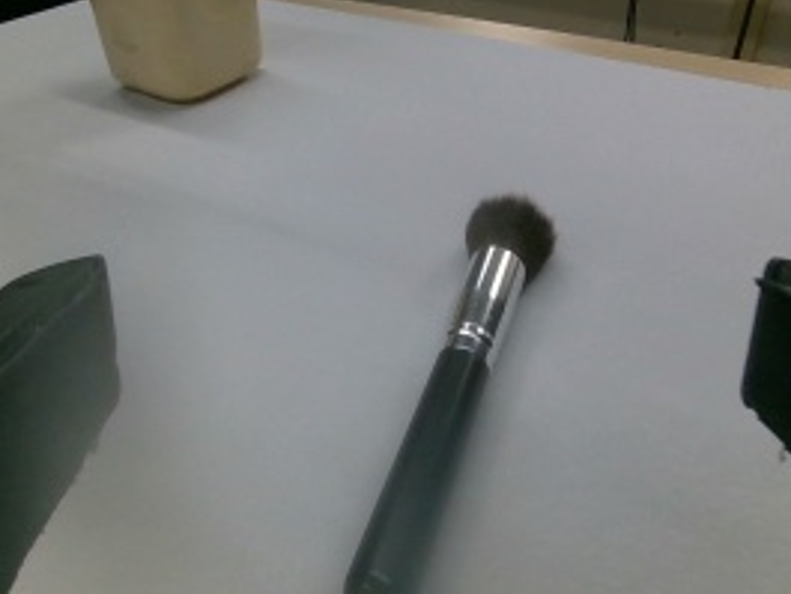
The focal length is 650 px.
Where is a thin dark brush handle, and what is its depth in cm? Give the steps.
Pixel: (389, 556)
Edge pixels: (394, 466), (447, 487)
Size in the image = √((447 − 394)² + (487 − 466)²) = 57 px
Real size ≈ 1.4 cm
Distance = focal length × real size / size in the image = 650 × 1.4 / 57 = 16.0 cm
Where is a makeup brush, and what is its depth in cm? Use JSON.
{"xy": [508, 228], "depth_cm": 23.9}
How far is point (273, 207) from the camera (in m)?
0.301
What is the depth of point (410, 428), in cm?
18.1
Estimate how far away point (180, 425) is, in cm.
20.0
